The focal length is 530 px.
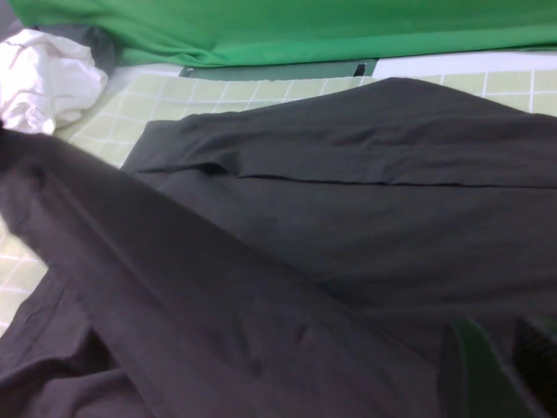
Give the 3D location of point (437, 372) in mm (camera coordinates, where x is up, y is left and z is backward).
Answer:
(-118, -115, -373)

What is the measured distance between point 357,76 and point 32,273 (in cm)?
44.7

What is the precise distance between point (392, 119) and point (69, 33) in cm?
54.9

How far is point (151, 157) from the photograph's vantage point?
2.187 ft

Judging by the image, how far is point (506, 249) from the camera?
1.388 ft

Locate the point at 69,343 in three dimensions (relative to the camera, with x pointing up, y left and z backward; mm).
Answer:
(-131, 201, -520)

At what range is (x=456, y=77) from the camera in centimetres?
61.2

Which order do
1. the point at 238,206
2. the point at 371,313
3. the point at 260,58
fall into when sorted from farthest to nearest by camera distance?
1. the point at 260,58
2. the point at 238,206
3. the point at 371,313

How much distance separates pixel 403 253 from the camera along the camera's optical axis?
17.81 inches

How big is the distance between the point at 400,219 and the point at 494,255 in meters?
0.090

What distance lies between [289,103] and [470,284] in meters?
0.330

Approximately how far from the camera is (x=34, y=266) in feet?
2.024

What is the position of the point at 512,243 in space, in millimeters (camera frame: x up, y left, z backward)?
(-28, -192, -425)

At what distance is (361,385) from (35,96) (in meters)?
0.606

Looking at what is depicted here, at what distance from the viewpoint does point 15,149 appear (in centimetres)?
44.1

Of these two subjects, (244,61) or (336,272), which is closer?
(336,272)

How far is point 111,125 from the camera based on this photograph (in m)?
0.747

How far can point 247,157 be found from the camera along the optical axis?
60.3 cm

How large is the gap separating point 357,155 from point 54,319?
35.4 cm

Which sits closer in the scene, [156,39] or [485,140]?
[485,140]

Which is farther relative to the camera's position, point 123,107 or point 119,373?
point 123,107

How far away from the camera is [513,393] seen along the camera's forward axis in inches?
3.12

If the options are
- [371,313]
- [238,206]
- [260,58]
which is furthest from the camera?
[260,58]
